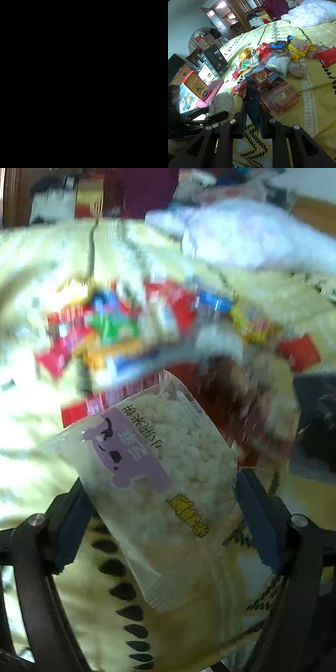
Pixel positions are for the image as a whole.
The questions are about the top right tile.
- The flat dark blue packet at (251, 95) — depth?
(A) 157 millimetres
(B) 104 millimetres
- (B)
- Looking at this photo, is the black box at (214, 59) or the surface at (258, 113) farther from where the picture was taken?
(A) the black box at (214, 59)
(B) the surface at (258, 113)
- (A)
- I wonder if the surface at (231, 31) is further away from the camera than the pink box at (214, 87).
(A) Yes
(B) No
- (A)
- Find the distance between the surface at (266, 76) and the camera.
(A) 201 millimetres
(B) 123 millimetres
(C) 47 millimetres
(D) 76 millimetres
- (A)
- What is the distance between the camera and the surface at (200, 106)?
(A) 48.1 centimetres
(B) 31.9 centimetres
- (B)
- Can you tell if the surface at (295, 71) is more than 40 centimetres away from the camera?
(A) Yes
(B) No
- (B)
